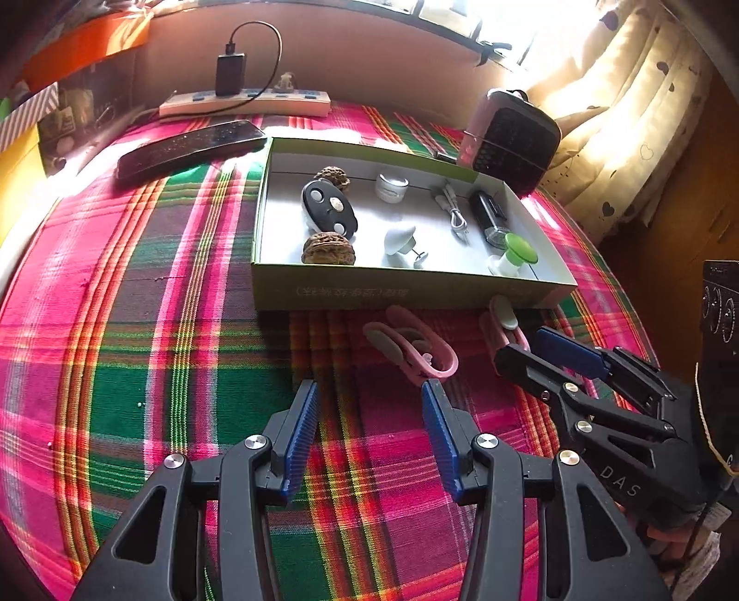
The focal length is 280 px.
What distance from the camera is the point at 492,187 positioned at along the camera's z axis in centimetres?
26.5

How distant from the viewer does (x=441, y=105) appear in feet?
1.54

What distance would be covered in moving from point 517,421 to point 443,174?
0.22 m

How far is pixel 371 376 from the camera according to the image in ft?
0.46

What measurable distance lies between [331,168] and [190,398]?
0.17 m

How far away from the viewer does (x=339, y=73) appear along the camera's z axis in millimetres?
389

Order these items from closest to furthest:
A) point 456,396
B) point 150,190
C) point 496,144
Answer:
point 456,396 → point 150,190 → point 496,144

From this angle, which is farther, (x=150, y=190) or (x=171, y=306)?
(x=150, y=190)

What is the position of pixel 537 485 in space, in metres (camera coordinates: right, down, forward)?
(0.048, 0.049, 0.060)

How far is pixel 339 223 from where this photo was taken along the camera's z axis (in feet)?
0.58

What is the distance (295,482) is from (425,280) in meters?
0.11

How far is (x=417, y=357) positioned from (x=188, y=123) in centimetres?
39.5

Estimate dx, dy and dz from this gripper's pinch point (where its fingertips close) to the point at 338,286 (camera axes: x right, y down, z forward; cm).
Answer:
(-1.4, -4.8, 0.4)

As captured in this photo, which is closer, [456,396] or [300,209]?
[456,396]

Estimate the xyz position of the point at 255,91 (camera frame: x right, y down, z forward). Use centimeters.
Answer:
(-16.6, -32.4, 29.7)

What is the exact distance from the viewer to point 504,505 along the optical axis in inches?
1.98

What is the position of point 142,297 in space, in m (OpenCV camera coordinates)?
(-0.129, -0.009, 0.124)

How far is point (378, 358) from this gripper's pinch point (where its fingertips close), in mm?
20

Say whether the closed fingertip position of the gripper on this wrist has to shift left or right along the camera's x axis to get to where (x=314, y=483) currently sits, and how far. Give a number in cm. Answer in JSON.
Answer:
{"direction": "left", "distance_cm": 2.3}

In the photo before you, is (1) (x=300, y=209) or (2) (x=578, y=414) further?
(1) (x=300, y=209)

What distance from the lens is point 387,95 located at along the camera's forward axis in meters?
0.44

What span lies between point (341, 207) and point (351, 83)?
44.4 centimetres

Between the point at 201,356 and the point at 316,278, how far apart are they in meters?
0.07

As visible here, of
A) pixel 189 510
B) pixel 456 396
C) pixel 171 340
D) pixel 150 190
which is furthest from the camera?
pixel 150 190

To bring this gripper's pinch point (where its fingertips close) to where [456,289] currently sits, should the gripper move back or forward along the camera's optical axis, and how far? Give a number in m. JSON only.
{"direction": "forward", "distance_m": 0.026}

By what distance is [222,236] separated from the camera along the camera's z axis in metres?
0.16

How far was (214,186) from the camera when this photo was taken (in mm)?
189
